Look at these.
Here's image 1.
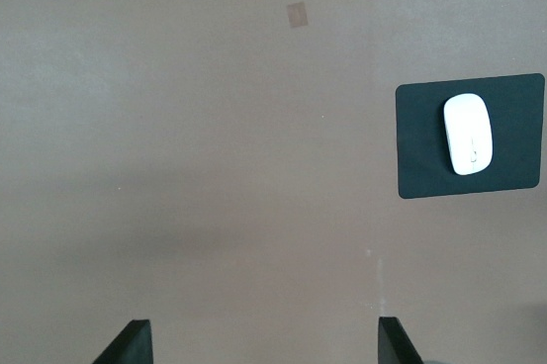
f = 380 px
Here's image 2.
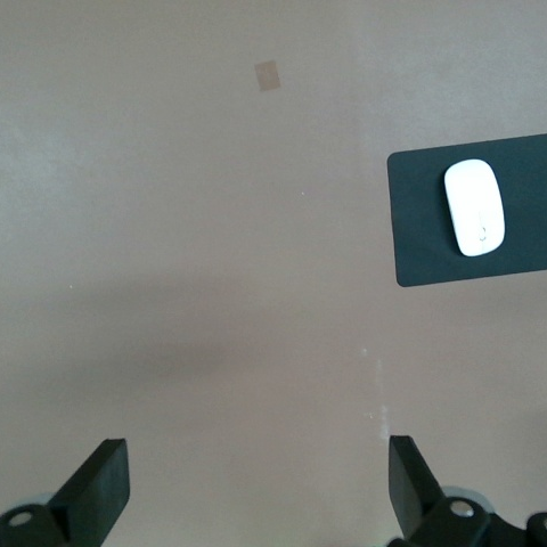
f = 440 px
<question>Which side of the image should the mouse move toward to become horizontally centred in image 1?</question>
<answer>left</answer>
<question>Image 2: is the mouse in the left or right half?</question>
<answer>right</answer>
